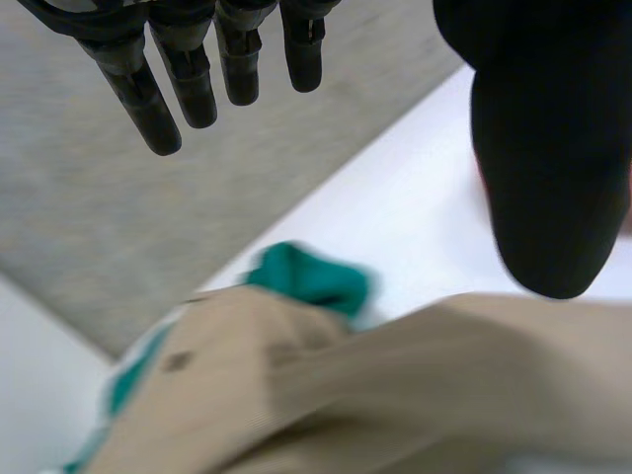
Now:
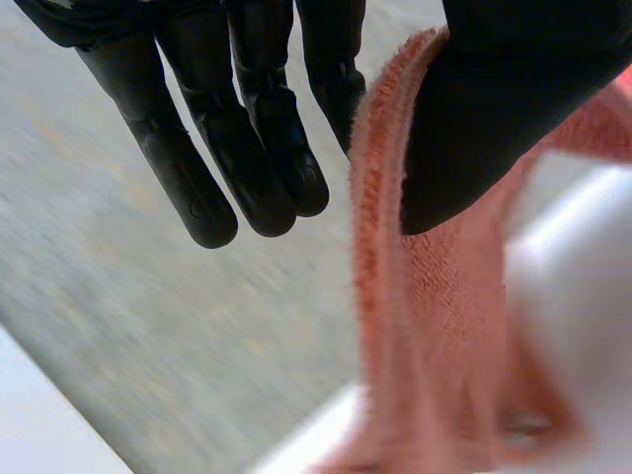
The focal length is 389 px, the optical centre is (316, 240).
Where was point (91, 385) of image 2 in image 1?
out of view
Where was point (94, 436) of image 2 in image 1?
[3, 285]
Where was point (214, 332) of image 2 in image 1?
[124, 181]
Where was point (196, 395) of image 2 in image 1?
[110, 244]
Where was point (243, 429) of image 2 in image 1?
[161, 275]
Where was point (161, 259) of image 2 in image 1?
[54, 100]
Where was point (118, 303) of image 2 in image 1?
[9, 148]
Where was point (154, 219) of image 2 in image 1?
[39, 52]
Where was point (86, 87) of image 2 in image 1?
out of view
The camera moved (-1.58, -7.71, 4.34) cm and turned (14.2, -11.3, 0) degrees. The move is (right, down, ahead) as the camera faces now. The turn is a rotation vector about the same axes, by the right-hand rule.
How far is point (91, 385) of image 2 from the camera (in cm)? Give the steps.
Match in image 1: out of view, so can't triangulate
Estimated depth ~ 56.9 cm
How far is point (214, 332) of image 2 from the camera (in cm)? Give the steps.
Match in image 1: (124, 181)
Lens distortion: small
Corrected for the turn = (124, 181) rotated by (-14.2, 11.3, 0) degrees = (213, 279)
Disparity in y = 279 - 332 = -53 px
Pixels from centre = 279 - 240 = 39 px
Depth = (focal length * move down - pixels from centre * move ahead) / disparity = (389 * (-7.71) - 39 * 4.34) / (-53) = (-2999.19 - 169.26) / (-53) = -3168.45 / (-53) = 59.8 cm
